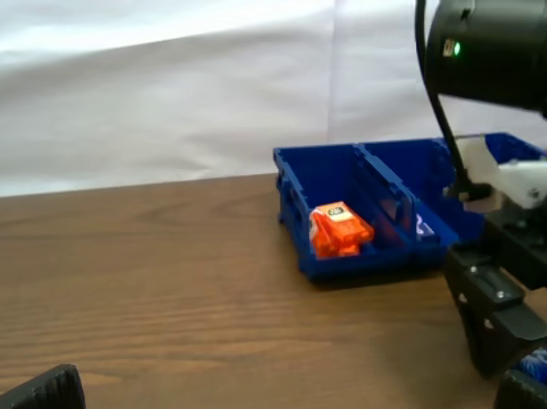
What distance is the orange candy at (340,231) from the robot's fingertips in inches? Leave out the unit.
Answer:
12.6
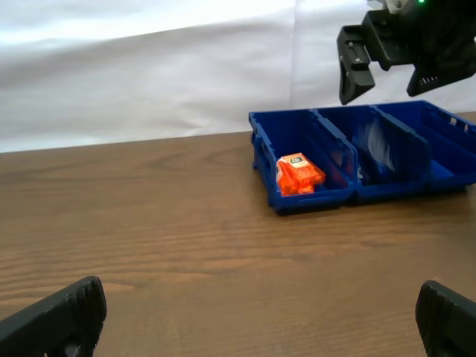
What distance is the orange candy at (299,175) from the robot's fingertips in inches? Leave out the unit.
Answer:
12.6
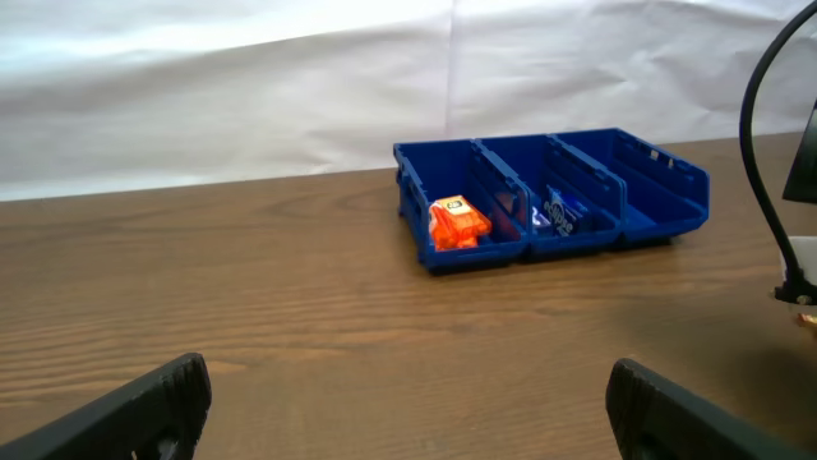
What distance is the blue packet at (568,212) from the robot's fingertips in inches? Leave out the unit.
Answer:
15.3
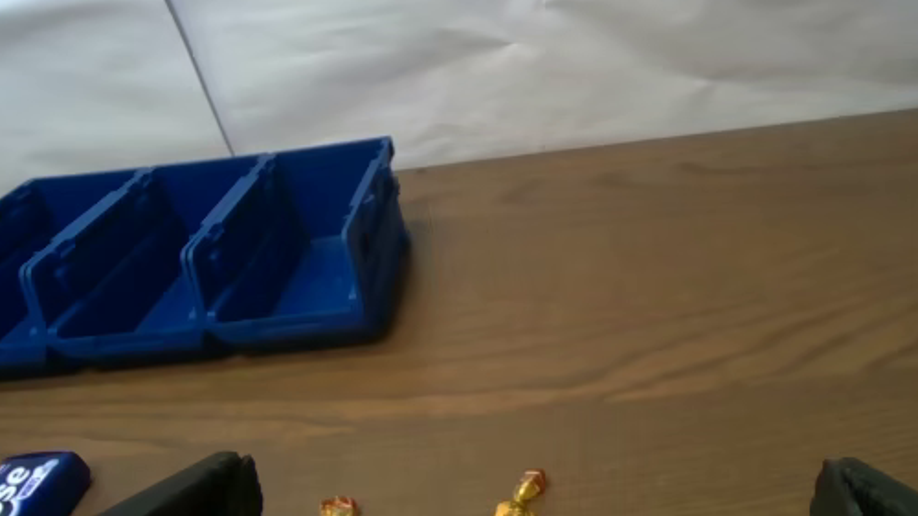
What distance is the blue pack at (17,511) from the robot's fingertips in inches? Leave out the unit.
Answer:
12.1
